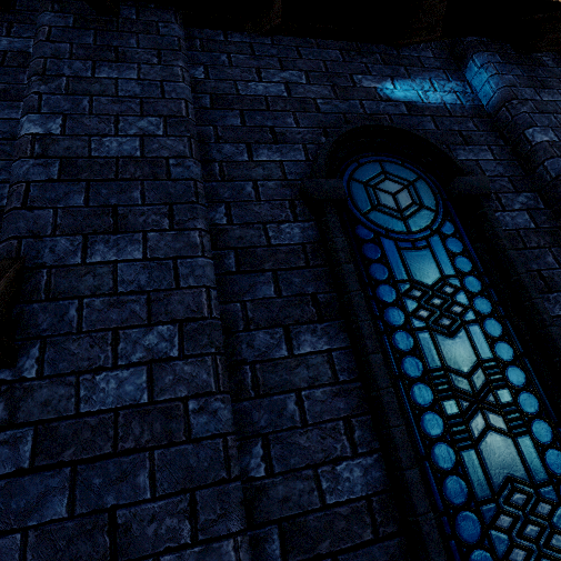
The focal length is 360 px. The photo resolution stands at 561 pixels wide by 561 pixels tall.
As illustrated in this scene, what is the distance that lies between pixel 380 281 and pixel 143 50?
95.4 inches

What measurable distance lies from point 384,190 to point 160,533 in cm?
256

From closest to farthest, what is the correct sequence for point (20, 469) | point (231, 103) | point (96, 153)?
point (20, 469)
point (96, 153)
point (231, 103)

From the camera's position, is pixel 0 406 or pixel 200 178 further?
pixel 200 178

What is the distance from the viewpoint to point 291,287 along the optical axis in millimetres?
2199

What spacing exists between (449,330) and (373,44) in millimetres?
3168

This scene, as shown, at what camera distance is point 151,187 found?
2.15 m

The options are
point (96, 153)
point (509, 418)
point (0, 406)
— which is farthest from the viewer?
point (96, 153)

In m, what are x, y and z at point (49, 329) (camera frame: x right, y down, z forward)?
(-1.05, 0.23, 1.66)

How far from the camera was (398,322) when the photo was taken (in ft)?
7.26

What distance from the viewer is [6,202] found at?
2003 mm

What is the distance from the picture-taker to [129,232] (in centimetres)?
198

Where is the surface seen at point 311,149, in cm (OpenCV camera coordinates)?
(25, -102, 285)

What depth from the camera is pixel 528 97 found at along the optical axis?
3.36m

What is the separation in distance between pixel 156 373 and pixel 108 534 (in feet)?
2.02

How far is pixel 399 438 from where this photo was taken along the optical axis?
1.72 metres

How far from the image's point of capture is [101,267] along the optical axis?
1850 mm

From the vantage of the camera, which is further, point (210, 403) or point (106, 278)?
point (106, 278)

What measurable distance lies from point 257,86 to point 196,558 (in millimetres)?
3265

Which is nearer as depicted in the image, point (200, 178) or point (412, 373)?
point (412, 373)

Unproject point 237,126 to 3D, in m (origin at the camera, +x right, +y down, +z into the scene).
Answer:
(-0.33, -1.19, 2.85)

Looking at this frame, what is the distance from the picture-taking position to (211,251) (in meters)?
2.03

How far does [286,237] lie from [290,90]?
1.57 metres
